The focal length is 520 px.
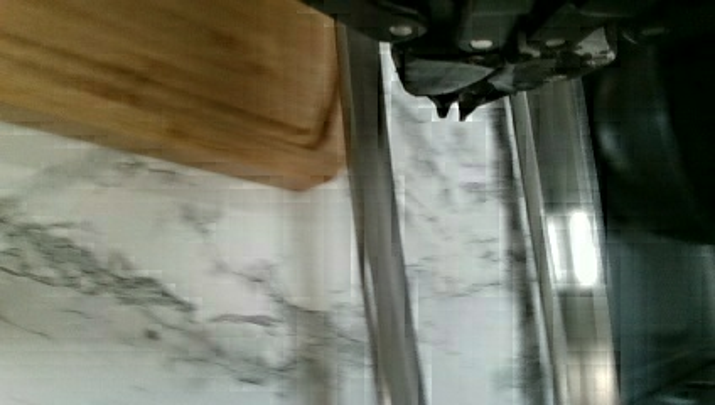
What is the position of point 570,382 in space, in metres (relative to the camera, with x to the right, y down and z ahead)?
(0.122, 0.110, 0.311)

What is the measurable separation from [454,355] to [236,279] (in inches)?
5.55

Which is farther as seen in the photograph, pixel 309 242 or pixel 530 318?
pixel 530 318

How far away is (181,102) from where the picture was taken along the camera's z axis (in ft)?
0.670

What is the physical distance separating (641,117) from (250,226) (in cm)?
22.9

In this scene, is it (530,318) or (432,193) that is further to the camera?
(530,318)

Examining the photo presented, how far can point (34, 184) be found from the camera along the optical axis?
0.186m

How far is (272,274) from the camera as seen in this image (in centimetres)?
23.7

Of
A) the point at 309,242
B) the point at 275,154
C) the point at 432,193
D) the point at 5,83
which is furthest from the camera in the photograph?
the point at 432,193

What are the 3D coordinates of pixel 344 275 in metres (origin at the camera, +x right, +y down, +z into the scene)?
(-0.010, 0.040, 0.262)

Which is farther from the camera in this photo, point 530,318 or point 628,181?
point 530,318

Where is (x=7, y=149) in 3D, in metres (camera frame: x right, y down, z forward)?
(-0.125, -0.017, 0.182)

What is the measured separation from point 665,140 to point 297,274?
0.713ft

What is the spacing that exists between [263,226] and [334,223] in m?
0.039

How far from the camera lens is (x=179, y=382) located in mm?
207

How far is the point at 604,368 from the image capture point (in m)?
0.302

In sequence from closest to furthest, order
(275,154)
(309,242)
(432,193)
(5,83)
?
(5,83)
(275,154)
(309,242)
(432,193)

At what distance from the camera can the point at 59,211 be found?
7.46 inches

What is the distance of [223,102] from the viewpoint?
215 mm

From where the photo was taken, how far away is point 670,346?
39.1 centimetres

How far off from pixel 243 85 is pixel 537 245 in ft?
0.701

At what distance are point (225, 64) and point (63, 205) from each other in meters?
0.082

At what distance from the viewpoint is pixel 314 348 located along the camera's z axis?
0.245 m
